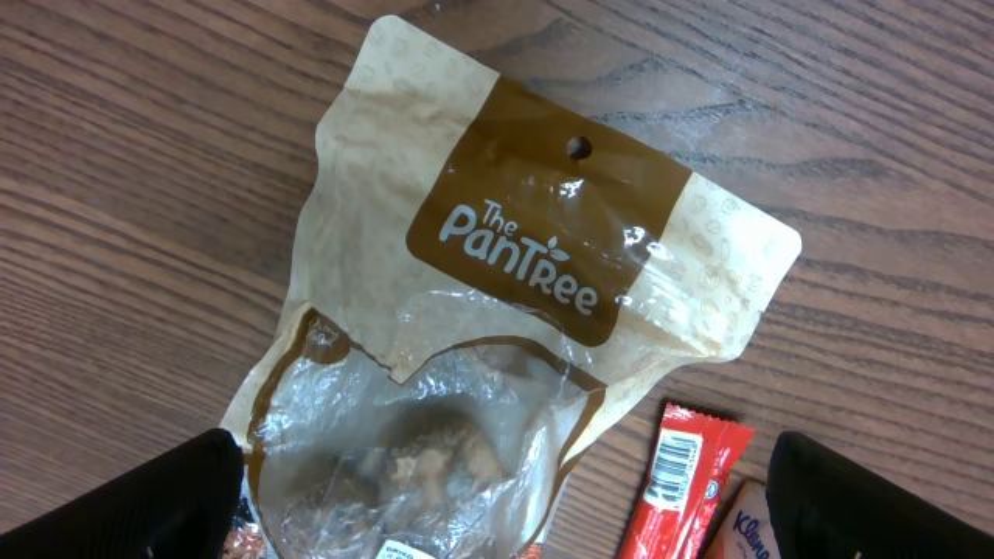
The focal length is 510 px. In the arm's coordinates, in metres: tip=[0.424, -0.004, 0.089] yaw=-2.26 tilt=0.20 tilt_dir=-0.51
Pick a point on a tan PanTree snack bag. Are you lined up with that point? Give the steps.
Tan PanTree snack bag: at (530, 266)
Where the gripper would land: (502, 333)
Error right in the picture ≈ 0.008 m
Error up in the picture ≈ 0.022 m
Picture right, in the arm's axes = (cos(yaw), sin(yaw)) = (cos(-2.26), sin(-2.26)) = (-0.636, -0.772)
Picture up, in the arm's axes = (-sin(yaw), cos(yaw)) = (0.772, -0.636)
Move = error right * picture right + error up * picture up = 0.008 * (-0.636, -0.772) + 0.022 * (0.772, -0.636) = (0.012, -0.020) m
New position = tip + move = (0.424, -0.004) + (0.012, -0.020) = (0.436, -0.024) m
Length of the move = sqrt(0.012^2 + (-0.020)^2) = 0.023 m
Lined up (within 0.02 m)? 0.023 >= 0.02, so no
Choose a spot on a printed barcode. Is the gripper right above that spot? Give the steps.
Printed barcode: at (677, 449)
Where the gripper would land: (502, 333)
Error right in the picture ≈ 0.066 m
Error up in the picture ≈ -0.052 m
Picture right, in the arm's axes = (cos(yaw), sin(yaw)) = (cos(-2.26), sin(-2.26)) = (-0.636, -0.772)
Picture up, in the arm's axes = (-sin(yaw), cos(yaw)) = (0.772, -0.636)
Move = error right * picture right + error up * picture up = 0.066 * (-0.636, -0.772) + (-0.052) * (0.772, -0.636) = (-0.082, -0.018) m
New position = tip + move = (0.424, -0.004) + (-0.082, -0.018) = (0.342, -0.022) m
Length of the move = sqrt((-0.082)^2 + (-0.018)^2) = 0.084 m
Lined up (within 0.02 m)? 0.084 >= 0.02, so no
